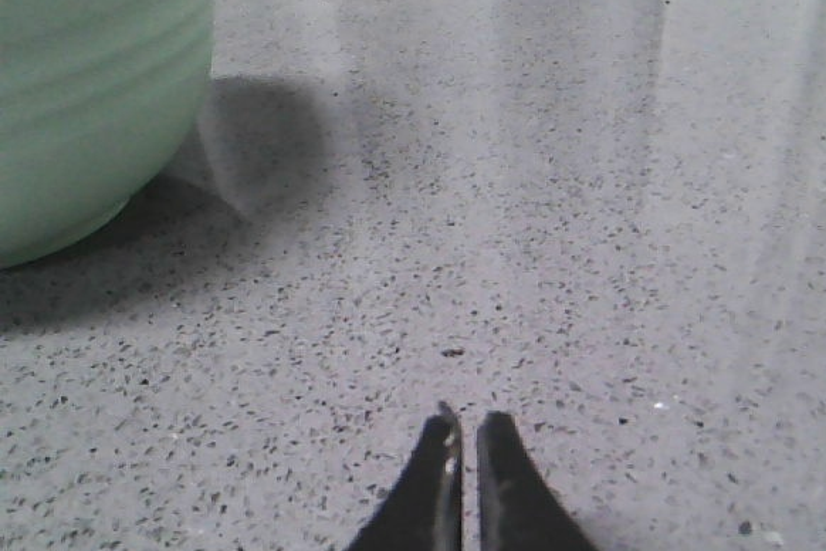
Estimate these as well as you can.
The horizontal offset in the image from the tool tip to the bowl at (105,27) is 9 centimeters to the left.
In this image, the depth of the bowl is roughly 19 centimeters.
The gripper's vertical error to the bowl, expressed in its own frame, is 7 centimeters up.
